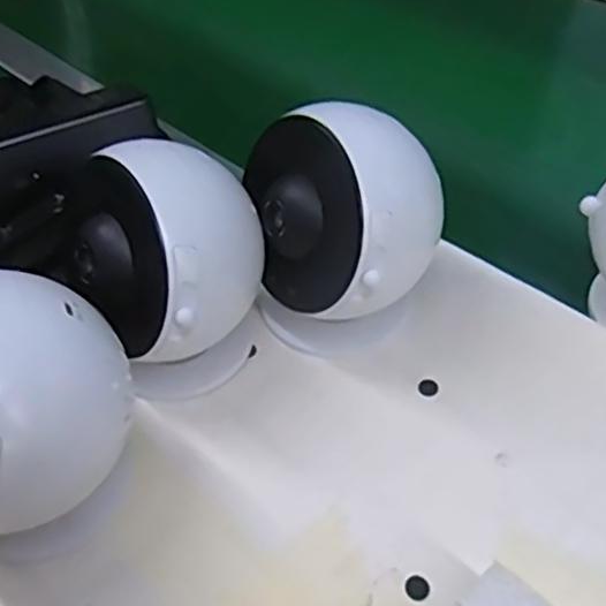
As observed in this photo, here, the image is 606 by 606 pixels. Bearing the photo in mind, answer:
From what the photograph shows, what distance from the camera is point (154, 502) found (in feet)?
1.163

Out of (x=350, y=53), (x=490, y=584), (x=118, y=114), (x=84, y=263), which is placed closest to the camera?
(x=490, y=584)

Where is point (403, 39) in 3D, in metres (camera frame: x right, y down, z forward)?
(0.223, -0.584, 1.660)

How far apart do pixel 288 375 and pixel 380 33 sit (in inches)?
57.66

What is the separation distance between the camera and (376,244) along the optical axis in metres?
0.340

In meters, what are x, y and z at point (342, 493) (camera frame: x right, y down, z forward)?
(0.019, 0.091, 0.354)

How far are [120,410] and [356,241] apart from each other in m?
0.128

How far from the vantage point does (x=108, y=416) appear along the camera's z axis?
30.4cm

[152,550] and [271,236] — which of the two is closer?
[152,550]

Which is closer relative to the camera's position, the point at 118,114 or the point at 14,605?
the point at 14,605

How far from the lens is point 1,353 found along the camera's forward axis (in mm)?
288

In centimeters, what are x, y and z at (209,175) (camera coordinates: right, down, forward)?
(-4.4, -6.0, 34.8)

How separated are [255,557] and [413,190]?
0.184 meters

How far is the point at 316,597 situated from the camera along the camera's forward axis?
318 millimetres

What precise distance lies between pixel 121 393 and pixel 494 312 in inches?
8.77

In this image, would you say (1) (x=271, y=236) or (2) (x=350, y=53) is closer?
(1) (x=271, y=236)

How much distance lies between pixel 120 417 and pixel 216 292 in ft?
0.237

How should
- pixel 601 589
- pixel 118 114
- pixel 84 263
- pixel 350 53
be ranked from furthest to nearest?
pixel 350 53 → pixel 118 114 → pixel 84 263 → pixel 601 589

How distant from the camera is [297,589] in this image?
321mm

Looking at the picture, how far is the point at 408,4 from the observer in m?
1.622

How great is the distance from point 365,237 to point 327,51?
1.624 m

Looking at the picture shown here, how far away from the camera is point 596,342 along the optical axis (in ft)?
1.343

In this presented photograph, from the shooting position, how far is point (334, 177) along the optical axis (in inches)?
13.76
